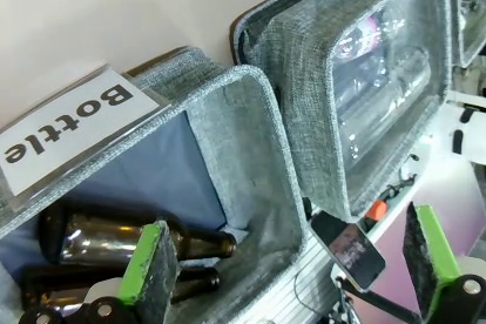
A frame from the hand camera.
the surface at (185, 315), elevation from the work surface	1.5 inches
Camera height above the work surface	12.4 inches
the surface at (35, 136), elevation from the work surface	1.3 inches
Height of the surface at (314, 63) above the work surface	3.7 inches
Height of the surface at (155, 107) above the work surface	3.0 inches
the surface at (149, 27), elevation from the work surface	0.0 inches
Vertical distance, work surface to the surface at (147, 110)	2.9 inches
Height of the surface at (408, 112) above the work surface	2.2 inches
